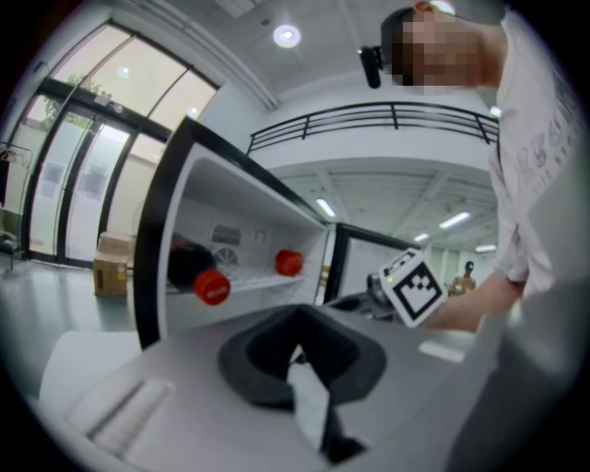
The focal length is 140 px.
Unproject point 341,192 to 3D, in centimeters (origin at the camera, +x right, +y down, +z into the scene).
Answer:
(105.0, -102.5, 305.6)

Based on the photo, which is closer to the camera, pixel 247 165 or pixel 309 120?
pixel 247 165

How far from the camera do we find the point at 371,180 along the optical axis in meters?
2.315

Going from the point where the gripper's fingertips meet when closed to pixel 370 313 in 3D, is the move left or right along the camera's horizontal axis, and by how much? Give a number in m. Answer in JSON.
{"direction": "right", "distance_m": 0.087}

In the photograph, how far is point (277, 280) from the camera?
30.5 centimetres

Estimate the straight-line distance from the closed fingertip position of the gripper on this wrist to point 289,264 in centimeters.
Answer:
25.0

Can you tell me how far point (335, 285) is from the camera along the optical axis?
1.239ft

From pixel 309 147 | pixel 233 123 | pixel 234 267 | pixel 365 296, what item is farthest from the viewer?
pixel 233 123

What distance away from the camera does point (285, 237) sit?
472mm

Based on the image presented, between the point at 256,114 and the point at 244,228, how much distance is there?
423.8cm

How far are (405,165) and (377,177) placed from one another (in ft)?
2.779

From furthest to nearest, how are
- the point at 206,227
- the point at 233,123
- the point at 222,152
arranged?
1. the point at 233,123
2. the point at 206,227
3. the point at 222,152

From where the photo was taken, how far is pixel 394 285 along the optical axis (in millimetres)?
128

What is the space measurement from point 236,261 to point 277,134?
3.169 m

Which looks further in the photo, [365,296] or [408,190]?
[408,190]

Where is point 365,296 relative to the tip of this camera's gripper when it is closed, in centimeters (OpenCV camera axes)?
(10.3, 4.3, 8.8)

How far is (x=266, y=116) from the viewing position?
3115mm

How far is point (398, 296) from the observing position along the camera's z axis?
124mm

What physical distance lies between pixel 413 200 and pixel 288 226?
3.376 meters

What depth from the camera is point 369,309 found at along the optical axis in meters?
0.163

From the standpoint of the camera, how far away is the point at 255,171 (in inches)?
6.49

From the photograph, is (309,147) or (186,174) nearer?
(186,174)

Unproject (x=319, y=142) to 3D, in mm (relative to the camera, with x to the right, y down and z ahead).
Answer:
(357, -1451, 1890)

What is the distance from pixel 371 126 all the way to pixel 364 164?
733 millimetres

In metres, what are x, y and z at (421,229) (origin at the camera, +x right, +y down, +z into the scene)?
(4.113, -0.237, 3.642)

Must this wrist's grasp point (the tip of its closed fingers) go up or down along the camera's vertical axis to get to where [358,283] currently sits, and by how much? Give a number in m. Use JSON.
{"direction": "down", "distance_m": 0.092}

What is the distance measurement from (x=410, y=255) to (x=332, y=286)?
259 mm
